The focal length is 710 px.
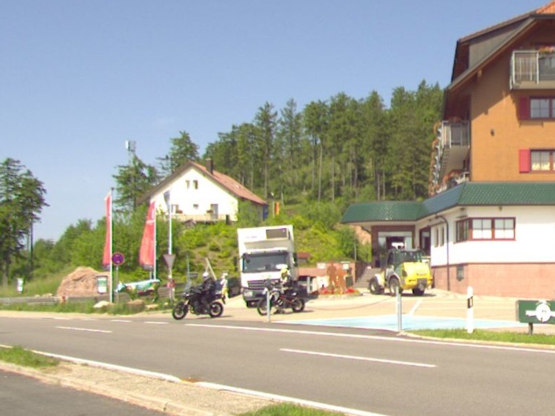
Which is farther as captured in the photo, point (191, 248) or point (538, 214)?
point (191, 248)

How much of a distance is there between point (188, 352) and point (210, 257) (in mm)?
56783

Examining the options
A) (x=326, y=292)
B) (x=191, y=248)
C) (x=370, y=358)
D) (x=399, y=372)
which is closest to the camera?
(x=399, y=372)

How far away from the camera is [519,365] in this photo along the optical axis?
35.6 feet

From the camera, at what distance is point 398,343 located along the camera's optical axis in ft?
51.5

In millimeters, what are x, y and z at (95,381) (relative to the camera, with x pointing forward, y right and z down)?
(10068, -2384, 2280)

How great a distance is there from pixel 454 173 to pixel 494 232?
25.7 feet

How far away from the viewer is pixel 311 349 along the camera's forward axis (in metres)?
14.7

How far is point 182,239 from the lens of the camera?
74.8 m

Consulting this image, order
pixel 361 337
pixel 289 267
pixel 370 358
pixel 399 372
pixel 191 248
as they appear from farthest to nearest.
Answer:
pixel 191 248, pixel 289 267, pixel 361 337, pixel 370 358, pixel 399 372

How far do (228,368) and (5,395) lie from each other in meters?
3.14

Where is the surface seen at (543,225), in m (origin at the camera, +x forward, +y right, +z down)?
(36.11, 14.11, 0.83)

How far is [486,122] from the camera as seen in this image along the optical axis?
126 feet

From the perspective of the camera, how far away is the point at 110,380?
33.3 ft

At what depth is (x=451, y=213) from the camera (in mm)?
38797

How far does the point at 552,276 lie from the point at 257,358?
27.2 m

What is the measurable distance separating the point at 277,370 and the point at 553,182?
1206 inches

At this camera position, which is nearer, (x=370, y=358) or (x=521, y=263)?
(x=370, y=358)

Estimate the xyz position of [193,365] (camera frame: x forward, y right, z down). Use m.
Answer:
(12.28, -1.36, 2.58)

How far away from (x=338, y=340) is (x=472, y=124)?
2503 cm

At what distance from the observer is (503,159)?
38.1 meters

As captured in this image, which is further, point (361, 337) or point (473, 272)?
point (473, 272)

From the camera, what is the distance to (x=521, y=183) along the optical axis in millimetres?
37702
